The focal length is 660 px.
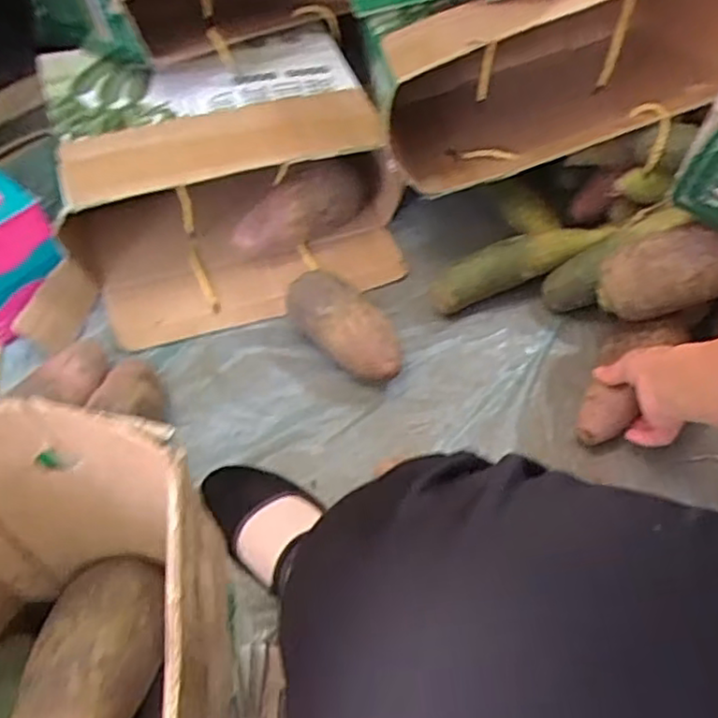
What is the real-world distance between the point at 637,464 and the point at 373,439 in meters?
0.272

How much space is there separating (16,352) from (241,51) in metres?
0.430

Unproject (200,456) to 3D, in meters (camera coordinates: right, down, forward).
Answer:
(-0.157, 0.097, 0.656)

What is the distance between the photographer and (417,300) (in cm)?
78.8

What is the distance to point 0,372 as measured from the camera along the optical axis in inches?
26.70

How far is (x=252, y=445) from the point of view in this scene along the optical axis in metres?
0.666

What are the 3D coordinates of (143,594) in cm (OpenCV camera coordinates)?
(-12.1, 13.2, 37.1)

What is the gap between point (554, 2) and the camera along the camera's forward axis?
24.58 inches

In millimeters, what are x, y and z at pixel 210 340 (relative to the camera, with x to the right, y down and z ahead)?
(-167, -21, 741)

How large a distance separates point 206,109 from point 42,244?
9.38 inches

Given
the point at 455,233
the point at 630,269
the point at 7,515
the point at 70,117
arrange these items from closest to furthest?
1. the point at 7,515
2. the point at 630,269
3. the point at 70,117
4. the point at 455,233

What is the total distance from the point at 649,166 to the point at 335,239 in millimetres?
369

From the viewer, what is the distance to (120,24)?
2.327 ft

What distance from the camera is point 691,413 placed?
505mm

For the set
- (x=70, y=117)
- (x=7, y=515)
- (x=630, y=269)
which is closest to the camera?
(x=7, y=515)

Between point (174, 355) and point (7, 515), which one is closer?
point (7, 515)

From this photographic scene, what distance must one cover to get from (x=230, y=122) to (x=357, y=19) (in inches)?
8.68

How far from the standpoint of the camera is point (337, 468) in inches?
25.79

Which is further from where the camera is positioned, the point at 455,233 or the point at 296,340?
the point at 455,233

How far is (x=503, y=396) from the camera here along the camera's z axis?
0.706 meters

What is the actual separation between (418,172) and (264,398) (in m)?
0.309

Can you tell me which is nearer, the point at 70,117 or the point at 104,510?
the point at 104,510

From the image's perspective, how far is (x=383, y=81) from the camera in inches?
29.05
